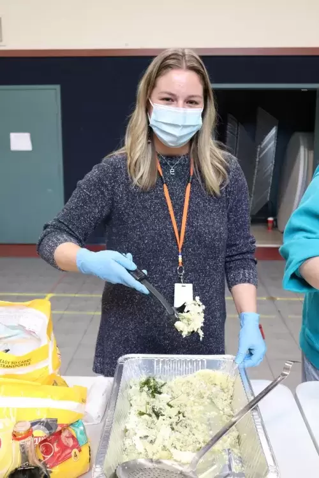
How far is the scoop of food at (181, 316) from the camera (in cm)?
135.6
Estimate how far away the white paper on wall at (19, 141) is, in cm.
555.9
